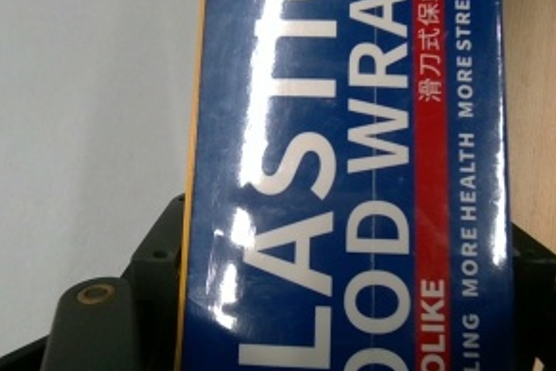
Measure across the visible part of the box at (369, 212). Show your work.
True span ≈ 5.4 cm
Edges: (186, 212), (507, 212)
Apparent span = 507 − 186 = 321 px
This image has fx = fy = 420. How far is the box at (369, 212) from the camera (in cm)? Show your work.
Distance = focal length × true span ÷ apparent span = 420 × 5.4 ÷ 321 = 7.1 cm
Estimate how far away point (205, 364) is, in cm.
6.8
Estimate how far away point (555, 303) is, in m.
0.073
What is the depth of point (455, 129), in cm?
7.1
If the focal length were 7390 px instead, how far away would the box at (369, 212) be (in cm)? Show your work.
Distance = focal length × true span ÷ apparent span = 7390 × 5.4 ÷ 321 = 124.3 cm
